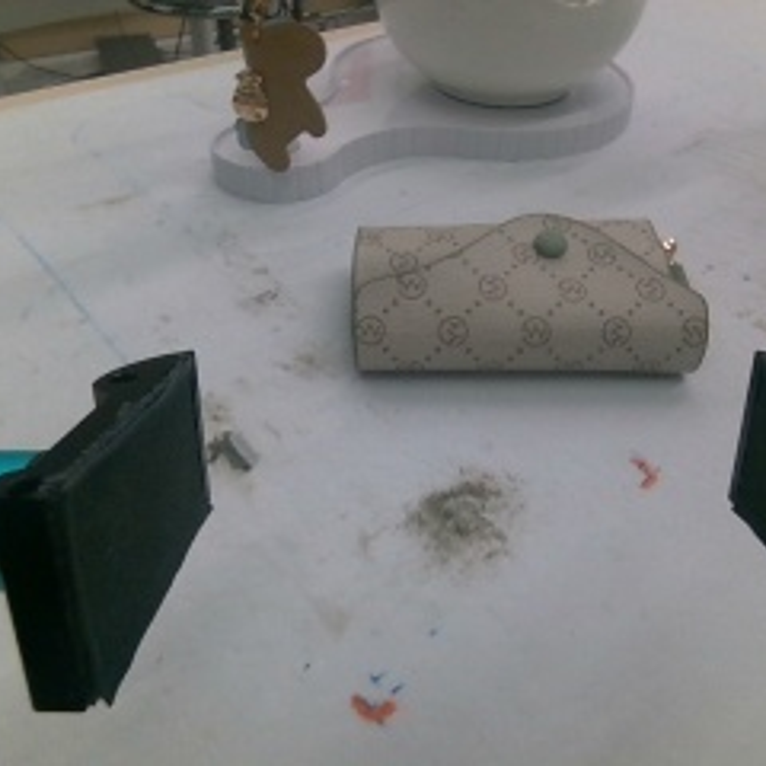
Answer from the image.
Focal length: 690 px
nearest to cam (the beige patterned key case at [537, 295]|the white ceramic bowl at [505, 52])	beige patterned key case
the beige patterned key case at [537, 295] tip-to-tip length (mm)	103
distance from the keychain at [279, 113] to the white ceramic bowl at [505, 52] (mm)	114
